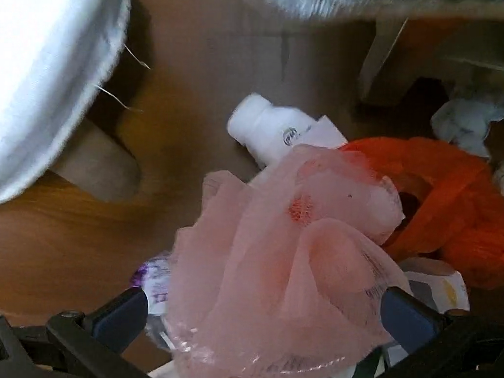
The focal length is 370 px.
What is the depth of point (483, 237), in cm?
24.2
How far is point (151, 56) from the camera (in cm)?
32.5
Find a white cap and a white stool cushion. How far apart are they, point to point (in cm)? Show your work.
White cap: pixel (253, 104), depth ~ 26.6 cm
White stool cushion: pixel (0, 41), depth ~ 14.5 cm
Offset across the image ~ 13.7 cm
Depth offset = 26.6 - 14.5 = 12.1 cm
Total distance = sqrt(offset across the image**2 + depth offset**2) = sqrt(13.7**2 + 12.1**2) = 18.3 cm
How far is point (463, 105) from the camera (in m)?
0.273
